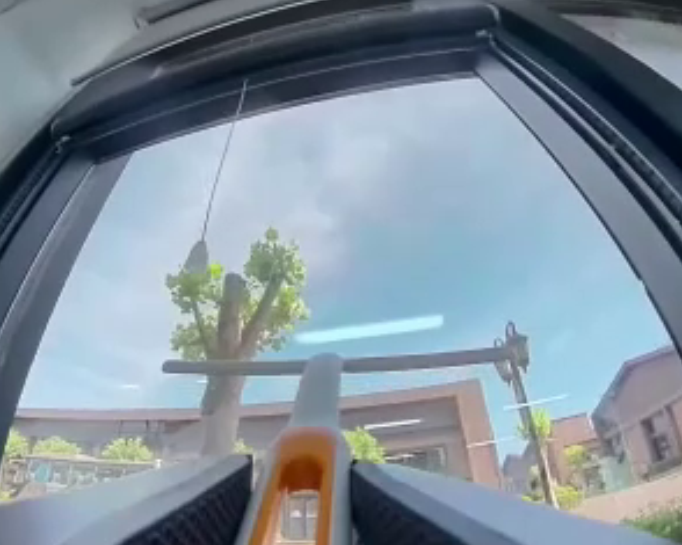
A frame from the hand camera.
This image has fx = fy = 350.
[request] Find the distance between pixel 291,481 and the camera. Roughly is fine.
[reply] 10 centimeters, roughly.
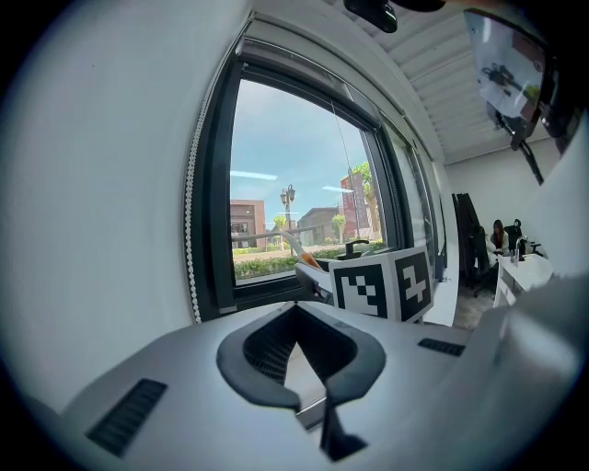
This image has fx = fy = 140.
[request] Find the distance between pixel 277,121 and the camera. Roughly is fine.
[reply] 43 centimeters, roughly.
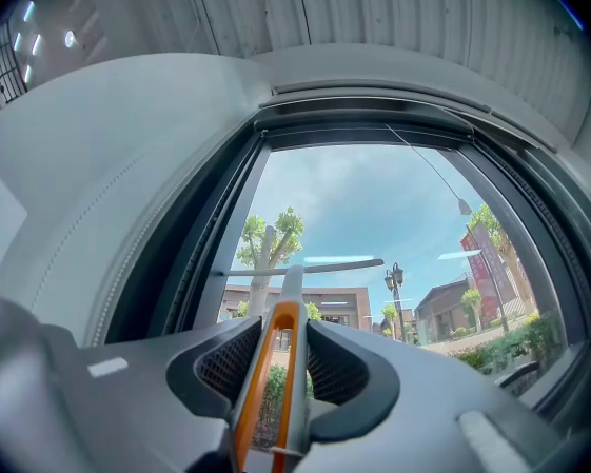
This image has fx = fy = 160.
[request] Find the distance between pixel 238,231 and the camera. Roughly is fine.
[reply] 30 centimeters, roughly.
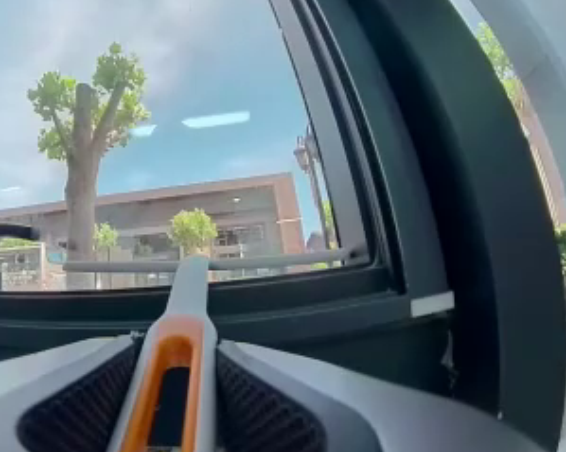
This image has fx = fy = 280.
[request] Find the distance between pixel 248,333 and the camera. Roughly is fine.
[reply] 17 centimeters, roughly.
